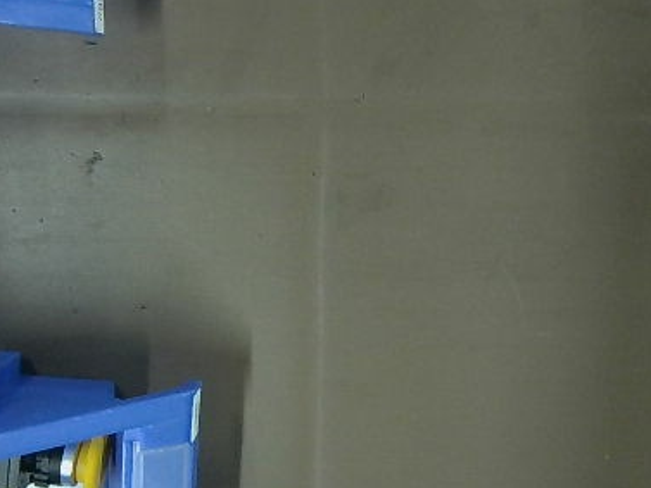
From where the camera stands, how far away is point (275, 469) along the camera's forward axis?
1.464 ft

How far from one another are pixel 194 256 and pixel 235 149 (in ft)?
0.201

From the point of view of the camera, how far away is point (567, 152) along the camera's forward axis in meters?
0.421

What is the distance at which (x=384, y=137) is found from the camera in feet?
1.371

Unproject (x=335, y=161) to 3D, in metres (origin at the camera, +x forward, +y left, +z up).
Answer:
(0.419, -0.005, 0.043)

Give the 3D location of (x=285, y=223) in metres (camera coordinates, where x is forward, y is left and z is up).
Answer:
(0.424, 0.021, 0.011)

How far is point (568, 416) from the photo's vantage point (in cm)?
44.6

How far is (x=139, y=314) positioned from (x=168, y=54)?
13.9cm

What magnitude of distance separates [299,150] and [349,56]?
0.055 m

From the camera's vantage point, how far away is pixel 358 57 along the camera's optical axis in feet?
1.348

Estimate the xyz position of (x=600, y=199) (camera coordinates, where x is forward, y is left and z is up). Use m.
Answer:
(0.426, -0.145, 0.024)

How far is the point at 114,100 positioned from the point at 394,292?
17.8cm

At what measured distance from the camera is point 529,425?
0.446 metres

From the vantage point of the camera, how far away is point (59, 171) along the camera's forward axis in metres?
0.416

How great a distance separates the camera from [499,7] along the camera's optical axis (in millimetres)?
409

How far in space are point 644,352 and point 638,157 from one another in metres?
0.107

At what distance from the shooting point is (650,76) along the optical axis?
416 mm

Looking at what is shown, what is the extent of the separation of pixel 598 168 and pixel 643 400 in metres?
0.133
